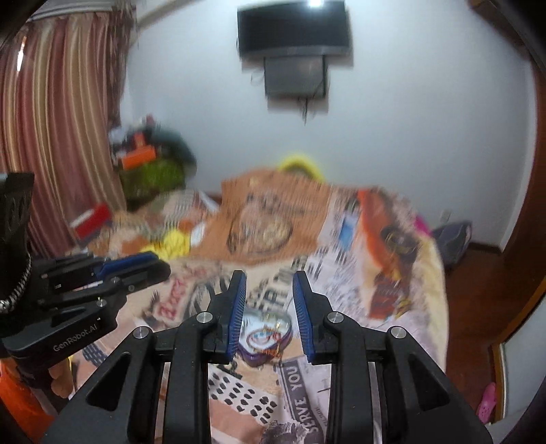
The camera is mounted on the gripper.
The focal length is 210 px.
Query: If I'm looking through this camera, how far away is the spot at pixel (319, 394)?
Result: 210mm.
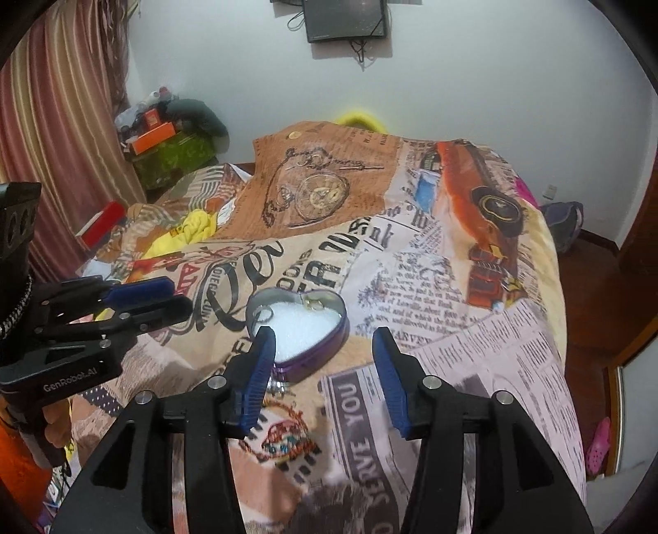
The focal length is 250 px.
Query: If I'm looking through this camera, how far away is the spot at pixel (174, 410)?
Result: 65mm.
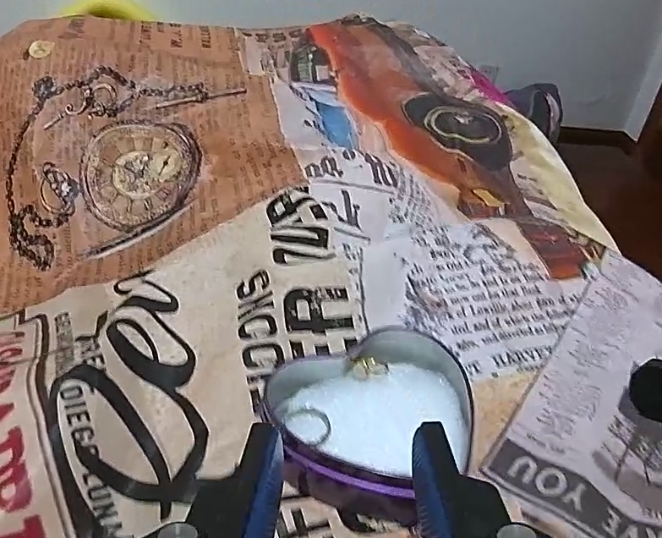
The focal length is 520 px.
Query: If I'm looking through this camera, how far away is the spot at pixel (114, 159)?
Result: 496mm.
